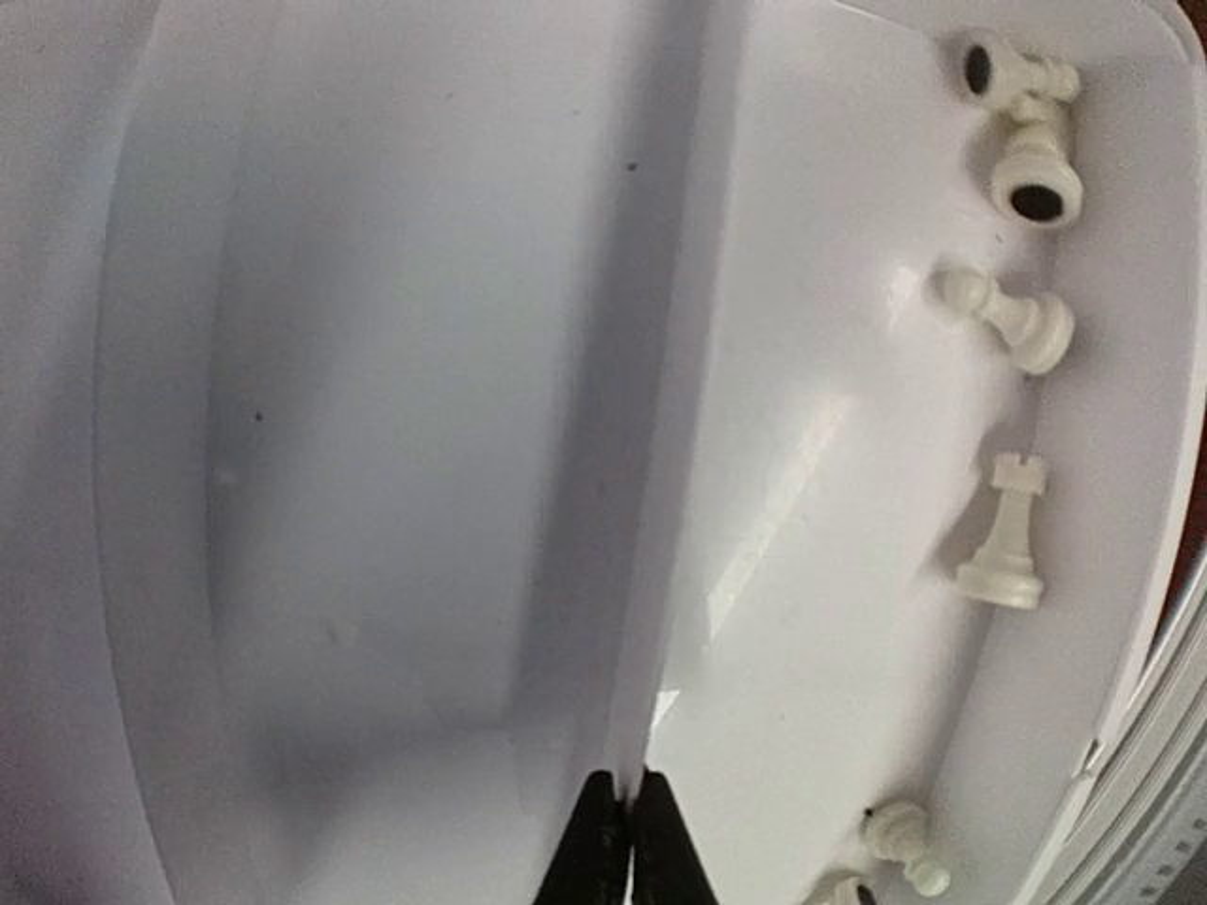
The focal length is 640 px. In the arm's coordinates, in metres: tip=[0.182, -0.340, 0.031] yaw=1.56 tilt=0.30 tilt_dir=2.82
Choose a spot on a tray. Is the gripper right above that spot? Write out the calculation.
Tray: at (378, 472)
Going straight down, the gripper lands at: (619, 746)
Offset right in the picture: about -0.040 m
Offset up in the picture: about 0.052 m
Picture right, in the arm's axes = (cos(yaw), sin(yaw)) = (cos(1.56), sin(1.56)) = (0.011, 1.000)
Picture up, in the arm's axes = (-sin(yaw), cos(yaw)) = (-1.000, 0.011)
Move = offset right * picture right + offset up * picture up = -0.040 * (0.011, 1.000) + 0.052 * (-1.000, 0.011) = (-0.052, -0.039) m
Goal = tip + move = (0.182, -0.340) + (-0.052, -0.039) = (0.130, -0.379) m
Distance to move = sqrt((-0.052)^2 + (-0.039)^2) = 0.065 m
Lined up (within 0.02 m)? 0.065 >= 0.02, so no
